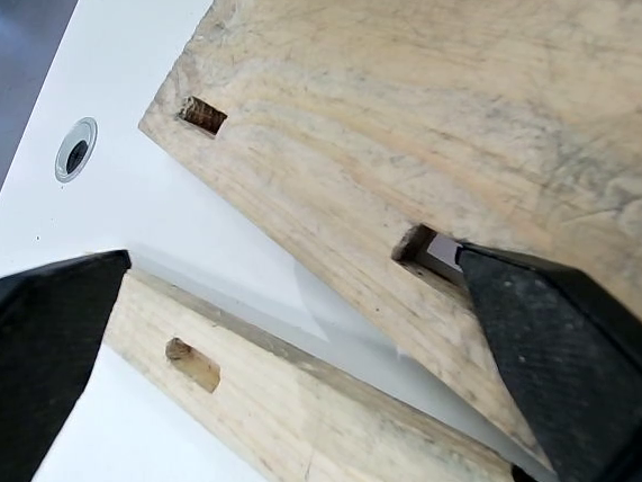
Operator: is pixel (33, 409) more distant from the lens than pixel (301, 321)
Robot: No
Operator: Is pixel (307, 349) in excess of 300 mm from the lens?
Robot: No
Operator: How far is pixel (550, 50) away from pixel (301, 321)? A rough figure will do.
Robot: 113 mm
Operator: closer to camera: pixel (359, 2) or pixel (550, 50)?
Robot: Pixel (550, 50)
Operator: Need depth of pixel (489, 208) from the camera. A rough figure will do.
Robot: 86 mm
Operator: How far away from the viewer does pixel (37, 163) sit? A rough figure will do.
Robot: 307 mm
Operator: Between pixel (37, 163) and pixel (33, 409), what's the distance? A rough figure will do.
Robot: 333 mm
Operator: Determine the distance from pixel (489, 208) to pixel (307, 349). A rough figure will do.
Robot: 81 mm
